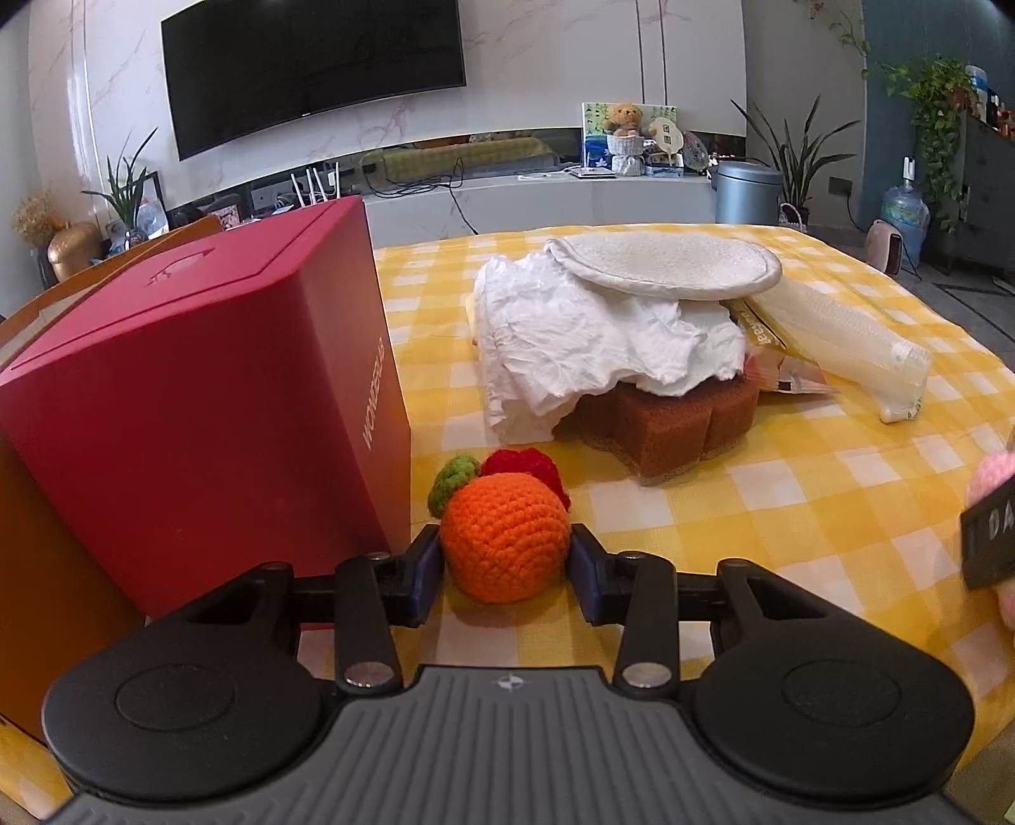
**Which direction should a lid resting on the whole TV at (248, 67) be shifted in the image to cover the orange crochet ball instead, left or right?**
right

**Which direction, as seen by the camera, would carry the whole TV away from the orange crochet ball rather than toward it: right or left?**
left

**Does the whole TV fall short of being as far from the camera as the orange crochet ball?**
no

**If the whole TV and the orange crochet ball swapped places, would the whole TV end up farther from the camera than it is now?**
no

